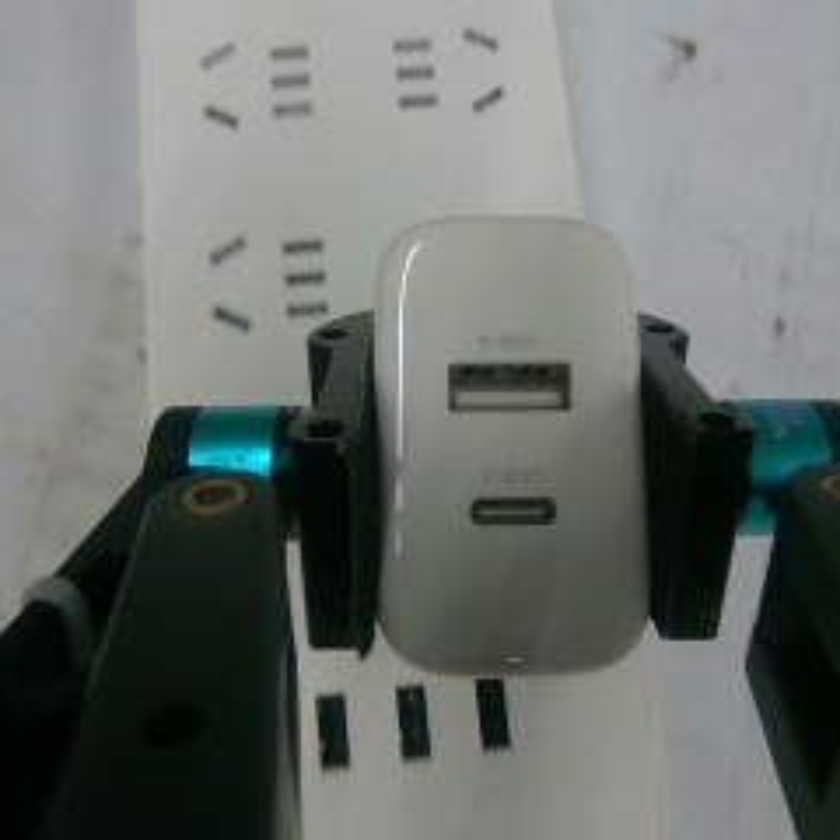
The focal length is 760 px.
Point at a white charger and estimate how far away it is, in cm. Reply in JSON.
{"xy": [512, 449], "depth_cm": 9.6}
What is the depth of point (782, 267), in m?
0.183
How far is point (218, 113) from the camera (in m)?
0.152
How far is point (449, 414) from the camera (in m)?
0.097
